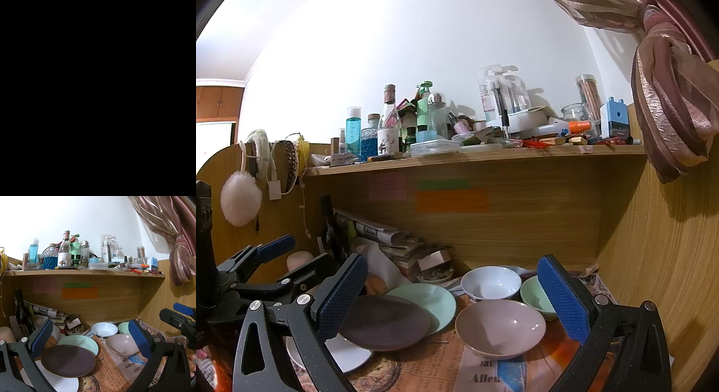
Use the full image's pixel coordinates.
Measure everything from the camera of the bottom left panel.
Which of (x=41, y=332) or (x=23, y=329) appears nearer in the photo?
(x=41, y=332)

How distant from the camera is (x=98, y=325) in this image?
525 mm

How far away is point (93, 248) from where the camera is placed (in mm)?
509

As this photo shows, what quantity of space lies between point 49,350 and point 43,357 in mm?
50

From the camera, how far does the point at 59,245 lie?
40.3cm

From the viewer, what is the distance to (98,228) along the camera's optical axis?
49.3 cm

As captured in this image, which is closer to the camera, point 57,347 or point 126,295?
point 57,347

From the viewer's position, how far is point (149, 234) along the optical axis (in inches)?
19.39

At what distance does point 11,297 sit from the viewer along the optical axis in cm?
29.6

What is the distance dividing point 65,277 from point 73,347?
0.36 meters

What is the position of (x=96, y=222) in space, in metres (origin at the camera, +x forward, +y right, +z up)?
(0.480, -0.001, 0.472)

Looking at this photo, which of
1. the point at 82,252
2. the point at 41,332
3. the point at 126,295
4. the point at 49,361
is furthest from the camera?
the point at 126,295

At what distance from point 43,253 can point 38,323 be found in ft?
1.12

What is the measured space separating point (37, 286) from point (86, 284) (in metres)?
0.29

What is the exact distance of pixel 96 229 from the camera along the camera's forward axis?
49.0 centimetres

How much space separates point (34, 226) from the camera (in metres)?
0.38

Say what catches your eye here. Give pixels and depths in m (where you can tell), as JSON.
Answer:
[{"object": "white bowl", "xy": [104, 329], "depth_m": 0.520}, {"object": "dark wine bottle", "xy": [21, 315], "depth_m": 0.246}, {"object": "dark brown plate", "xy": [68, 360], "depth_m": 0.266}, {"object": "pink bowl", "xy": [121, 344], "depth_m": 0.386}, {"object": "white plate", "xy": [64, 383]}, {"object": "mint bowl", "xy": [123, 328], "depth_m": 0.520}]

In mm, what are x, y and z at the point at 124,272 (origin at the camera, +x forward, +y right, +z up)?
(329, 98, 78)
